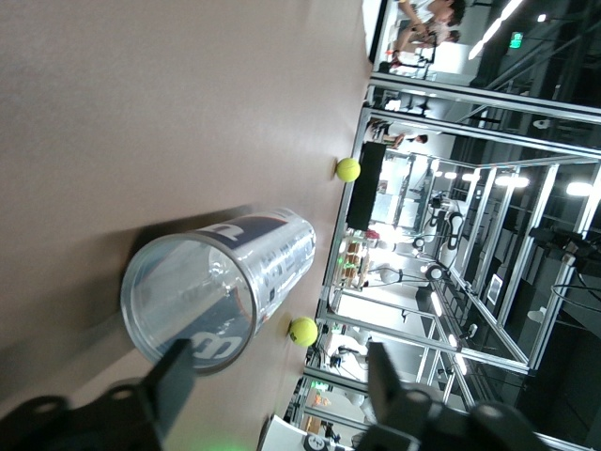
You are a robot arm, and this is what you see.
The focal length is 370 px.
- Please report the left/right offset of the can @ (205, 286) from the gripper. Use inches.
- 2.3 in left.
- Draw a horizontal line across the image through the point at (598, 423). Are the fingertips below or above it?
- Above.
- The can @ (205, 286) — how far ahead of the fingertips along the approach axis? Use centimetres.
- 9.6 cm.
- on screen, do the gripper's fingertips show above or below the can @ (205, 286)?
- Below.
